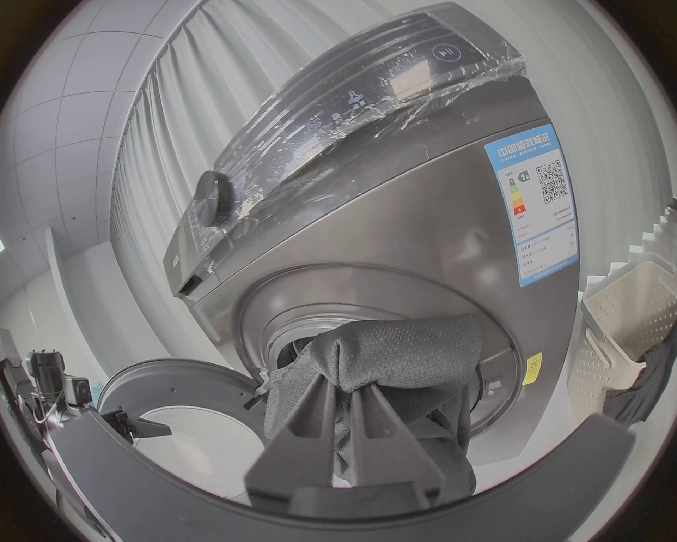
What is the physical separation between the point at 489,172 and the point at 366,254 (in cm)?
10.8

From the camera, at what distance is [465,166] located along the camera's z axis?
9.5 centimetres

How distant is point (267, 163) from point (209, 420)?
16.93 inches

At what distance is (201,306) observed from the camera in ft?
0.949

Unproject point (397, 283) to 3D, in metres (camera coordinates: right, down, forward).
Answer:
(0.050, 0.011, 0.152)

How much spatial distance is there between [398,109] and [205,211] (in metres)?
0.198

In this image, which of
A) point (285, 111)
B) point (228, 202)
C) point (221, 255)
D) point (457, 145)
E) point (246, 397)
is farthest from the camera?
point (246, 397)

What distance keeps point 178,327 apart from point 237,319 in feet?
7.243

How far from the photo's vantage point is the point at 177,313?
4.931ft

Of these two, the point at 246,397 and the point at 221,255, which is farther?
the point at 246,397

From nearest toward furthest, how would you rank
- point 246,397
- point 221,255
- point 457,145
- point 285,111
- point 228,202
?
point 457,145
point 285,111
point 228,202
point 221,255
point 246,397

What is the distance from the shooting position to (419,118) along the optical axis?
90 millimetres

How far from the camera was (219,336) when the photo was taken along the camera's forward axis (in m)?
0.314

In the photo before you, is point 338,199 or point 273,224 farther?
point 273,224

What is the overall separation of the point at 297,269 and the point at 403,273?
102 mm

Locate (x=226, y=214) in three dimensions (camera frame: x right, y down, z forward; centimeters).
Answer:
(-11.5, -5.8, 16.4)

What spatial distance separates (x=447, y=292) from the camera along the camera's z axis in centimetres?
13.8

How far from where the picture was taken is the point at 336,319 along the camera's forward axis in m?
0.196

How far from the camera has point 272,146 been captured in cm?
12.9

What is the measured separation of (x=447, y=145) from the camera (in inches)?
3.68

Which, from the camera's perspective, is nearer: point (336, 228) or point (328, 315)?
point (336, 228)

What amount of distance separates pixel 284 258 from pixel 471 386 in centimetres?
26.8

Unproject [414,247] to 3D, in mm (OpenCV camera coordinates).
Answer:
(56, -18, 130)
